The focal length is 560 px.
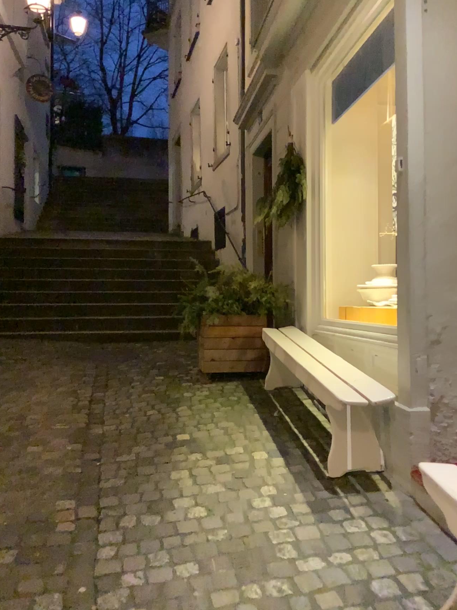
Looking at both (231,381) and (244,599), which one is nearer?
(244,599)

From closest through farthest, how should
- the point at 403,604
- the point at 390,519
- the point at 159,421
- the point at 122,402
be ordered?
the point at 403,604 < the point at 390,519 < the point at 159,421 < the point at 122,402

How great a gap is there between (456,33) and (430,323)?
1.39 m

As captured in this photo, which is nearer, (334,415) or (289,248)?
(334,415)

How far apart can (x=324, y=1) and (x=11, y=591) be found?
378cm

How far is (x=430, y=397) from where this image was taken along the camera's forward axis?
8.71ft

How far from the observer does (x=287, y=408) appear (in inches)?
149

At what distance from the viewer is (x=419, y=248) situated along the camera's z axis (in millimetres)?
2631

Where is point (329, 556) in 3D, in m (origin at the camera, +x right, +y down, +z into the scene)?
(0.37, 0.93, 2.08)

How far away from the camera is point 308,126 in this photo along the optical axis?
4.24 meters

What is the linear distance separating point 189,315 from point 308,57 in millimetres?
2225

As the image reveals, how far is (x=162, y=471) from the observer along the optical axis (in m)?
2.89

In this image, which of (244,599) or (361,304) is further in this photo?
(361,304)

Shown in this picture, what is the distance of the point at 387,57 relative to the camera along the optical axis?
329 centimetres

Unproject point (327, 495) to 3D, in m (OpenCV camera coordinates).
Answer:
(0.45, 0.87, 2.56)

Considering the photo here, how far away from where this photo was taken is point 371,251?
4329 millimetres

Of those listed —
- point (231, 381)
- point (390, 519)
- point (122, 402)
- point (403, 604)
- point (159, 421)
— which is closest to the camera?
point (403, 604)

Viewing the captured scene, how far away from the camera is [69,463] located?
3006 millimetres

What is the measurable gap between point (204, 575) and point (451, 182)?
2.00 meters

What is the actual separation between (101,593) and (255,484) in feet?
3.15

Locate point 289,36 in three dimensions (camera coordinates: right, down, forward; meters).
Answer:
(0.49, -2.12, 4.36)

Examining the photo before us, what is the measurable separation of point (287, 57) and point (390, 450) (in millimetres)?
3276

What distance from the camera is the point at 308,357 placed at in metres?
3.46
